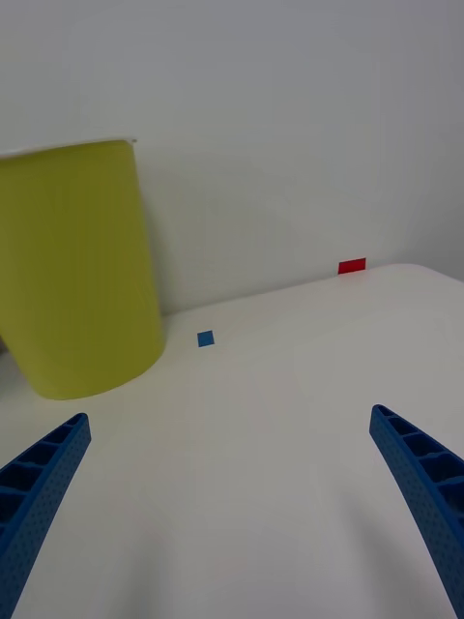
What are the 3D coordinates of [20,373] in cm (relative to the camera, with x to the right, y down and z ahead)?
(-25.3, 7.7, 45.4)

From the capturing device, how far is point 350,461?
0.250 m

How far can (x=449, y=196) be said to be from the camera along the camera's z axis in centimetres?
55.4

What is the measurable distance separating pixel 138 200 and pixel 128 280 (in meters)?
0.081

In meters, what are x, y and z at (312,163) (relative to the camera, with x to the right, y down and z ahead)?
(0.109, -0.195, 0.502)

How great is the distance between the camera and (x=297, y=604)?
179 millimetres

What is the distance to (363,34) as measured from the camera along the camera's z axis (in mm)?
449

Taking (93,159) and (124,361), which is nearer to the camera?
(93,159)

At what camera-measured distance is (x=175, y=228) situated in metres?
0.504

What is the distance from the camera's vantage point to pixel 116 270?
357mm

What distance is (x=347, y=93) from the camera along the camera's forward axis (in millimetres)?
473

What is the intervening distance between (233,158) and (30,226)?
10.75 inches

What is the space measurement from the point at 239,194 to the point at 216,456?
34.4 centimetres

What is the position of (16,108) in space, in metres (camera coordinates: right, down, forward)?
(-0.239, -0.225, 0.419)

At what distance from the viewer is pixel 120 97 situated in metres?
0.432

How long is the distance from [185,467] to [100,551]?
0.239ft

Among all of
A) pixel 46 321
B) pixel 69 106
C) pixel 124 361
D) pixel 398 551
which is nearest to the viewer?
pixel 398 551

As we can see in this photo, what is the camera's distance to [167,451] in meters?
0.289

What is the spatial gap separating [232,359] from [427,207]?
38.6 centimetres

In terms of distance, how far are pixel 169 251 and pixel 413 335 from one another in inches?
12.45

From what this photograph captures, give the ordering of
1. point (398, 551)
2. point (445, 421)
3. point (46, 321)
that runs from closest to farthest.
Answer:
point (398, 551), point (445, 421), point (46, 321)

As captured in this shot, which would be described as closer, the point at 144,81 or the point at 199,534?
the point at 199,534

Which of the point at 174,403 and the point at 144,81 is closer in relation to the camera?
the point at 174,403
